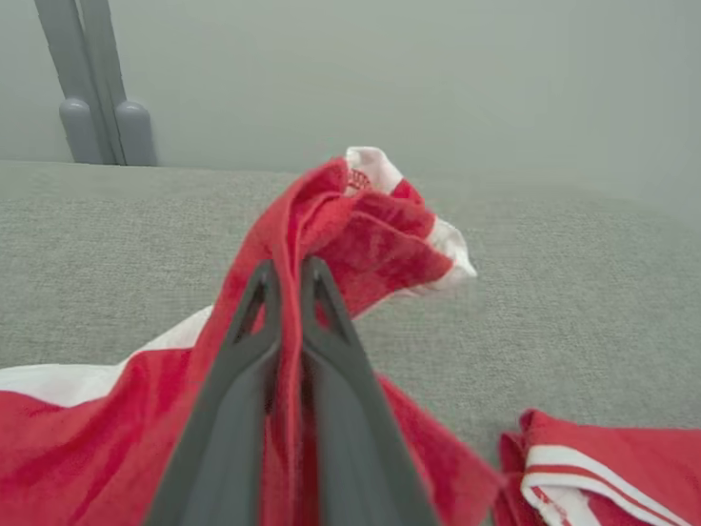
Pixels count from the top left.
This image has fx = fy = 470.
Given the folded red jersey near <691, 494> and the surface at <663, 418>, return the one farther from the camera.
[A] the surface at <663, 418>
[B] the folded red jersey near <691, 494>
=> [A]
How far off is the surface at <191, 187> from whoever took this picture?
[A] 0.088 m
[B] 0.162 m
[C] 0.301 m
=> [C]
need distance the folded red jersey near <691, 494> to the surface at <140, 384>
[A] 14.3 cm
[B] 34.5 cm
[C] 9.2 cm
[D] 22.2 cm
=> [D]
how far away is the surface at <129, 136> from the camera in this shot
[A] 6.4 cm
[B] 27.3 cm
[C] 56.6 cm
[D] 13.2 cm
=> [C]
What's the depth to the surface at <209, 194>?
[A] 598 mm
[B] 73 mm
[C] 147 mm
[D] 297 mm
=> [D]
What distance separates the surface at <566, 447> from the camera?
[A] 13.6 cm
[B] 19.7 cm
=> [B]
